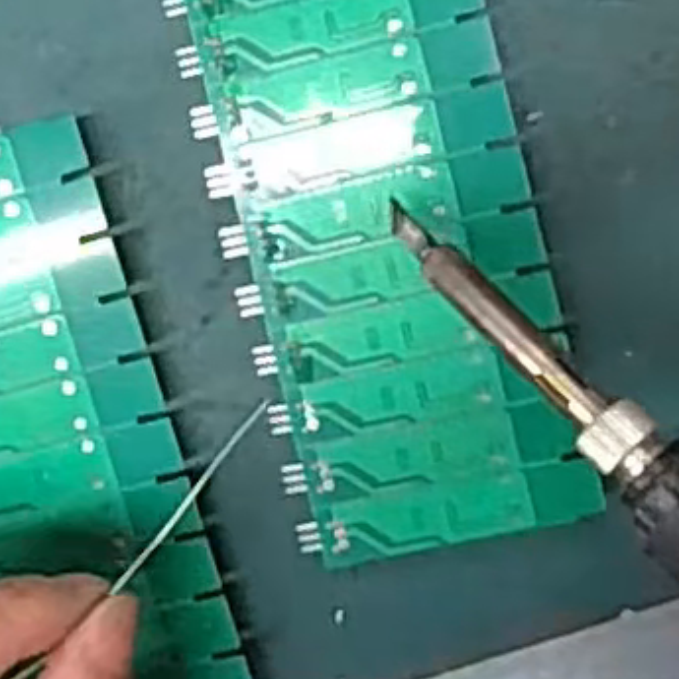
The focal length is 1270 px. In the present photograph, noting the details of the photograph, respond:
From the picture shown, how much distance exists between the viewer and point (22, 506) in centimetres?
28.8

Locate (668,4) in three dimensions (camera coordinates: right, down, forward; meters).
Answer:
(0.073, -0.074, 0.284)

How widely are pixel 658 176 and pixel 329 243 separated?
0.07 m

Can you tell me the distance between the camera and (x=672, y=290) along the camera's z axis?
293 mm

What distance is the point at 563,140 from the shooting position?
11.32 inches

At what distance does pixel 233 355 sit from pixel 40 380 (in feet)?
0.14

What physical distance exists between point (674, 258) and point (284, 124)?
0.09m

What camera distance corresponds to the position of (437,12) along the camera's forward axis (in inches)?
10.71

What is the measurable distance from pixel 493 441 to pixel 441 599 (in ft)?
0.14

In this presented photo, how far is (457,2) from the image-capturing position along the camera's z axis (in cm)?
27.2

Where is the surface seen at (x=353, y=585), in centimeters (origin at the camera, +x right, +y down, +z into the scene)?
(0.3, 5.7, 30.1)

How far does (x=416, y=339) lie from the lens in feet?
0.93

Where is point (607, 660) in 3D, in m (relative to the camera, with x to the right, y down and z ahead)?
(0.060, 0.072, 0.300)

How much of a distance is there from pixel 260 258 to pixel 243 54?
4.6cm

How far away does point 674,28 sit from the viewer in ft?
0.93

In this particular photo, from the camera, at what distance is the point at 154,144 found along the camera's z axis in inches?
11.21

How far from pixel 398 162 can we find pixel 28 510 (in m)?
0.12

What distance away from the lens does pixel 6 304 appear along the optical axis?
28.0 cm
